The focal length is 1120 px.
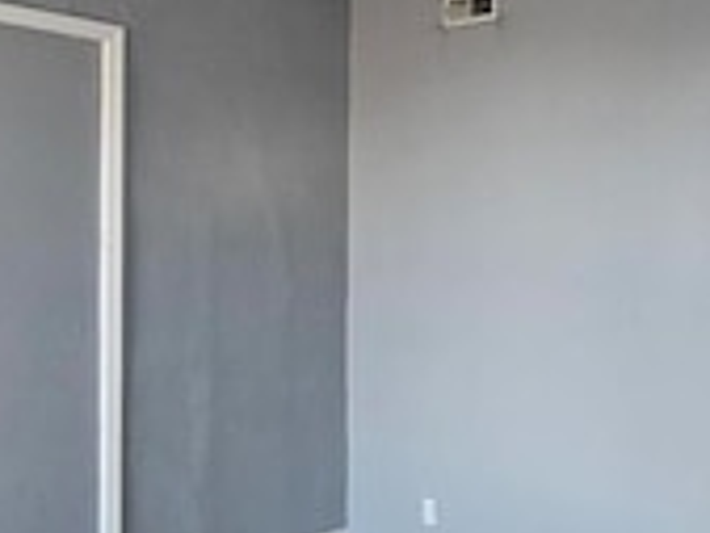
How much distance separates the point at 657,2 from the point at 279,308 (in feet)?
6.72

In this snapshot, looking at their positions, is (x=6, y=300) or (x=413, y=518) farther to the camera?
(x=413, y=518)

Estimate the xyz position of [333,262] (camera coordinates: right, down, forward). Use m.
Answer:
(-0.08, -0.02, 5.14)

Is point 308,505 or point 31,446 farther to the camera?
point 308,505

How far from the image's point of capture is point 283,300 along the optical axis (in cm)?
495

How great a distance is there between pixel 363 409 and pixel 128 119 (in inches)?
66.9

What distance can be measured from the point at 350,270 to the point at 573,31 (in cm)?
156

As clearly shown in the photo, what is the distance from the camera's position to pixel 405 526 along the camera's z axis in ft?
16.3

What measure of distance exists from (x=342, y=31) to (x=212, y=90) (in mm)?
797

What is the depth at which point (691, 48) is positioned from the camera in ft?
12.9

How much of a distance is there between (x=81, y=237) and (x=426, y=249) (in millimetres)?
1457

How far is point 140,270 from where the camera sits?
4441mm

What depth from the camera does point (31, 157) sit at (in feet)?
13.5

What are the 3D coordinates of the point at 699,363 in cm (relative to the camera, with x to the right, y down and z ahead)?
(125, 35, 391)

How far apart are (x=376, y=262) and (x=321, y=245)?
0.85ft

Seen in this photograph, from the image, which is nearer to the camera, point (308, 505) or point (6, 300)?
point (6, 300)

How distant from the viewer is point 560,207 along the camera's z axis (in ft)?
14.3

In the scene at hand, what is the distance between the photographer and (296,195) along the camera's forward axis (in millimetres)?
4988

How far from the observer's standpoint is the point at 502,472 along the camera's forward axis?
4.58m

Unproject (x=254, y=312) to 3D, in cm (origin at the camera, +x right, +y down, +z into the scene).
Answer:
(-42, 20, 484)

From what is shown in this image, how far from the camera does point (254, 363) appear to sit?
4842 millimetres
